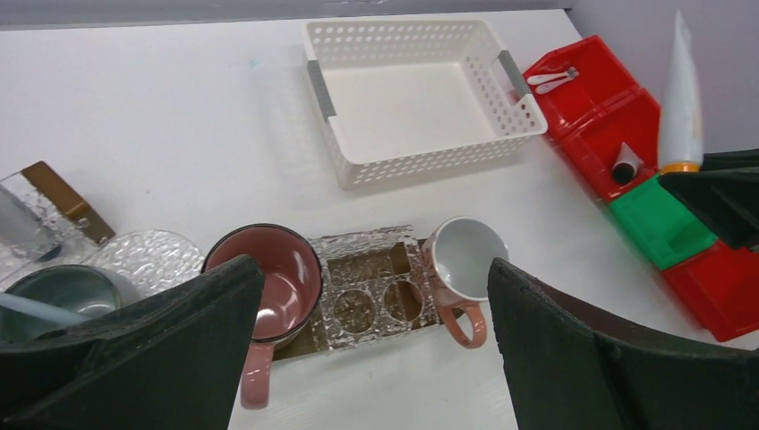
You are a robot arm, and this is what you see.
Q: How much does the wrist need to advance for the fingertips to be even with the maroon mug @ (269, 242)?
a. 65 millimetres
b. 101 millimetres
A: b
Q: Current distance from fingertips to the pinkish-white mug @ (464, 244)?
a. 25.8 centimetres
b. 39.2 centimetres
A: a
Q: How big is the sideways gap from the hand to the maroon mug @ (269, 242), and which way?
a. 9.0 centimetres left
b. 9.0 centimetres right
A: a
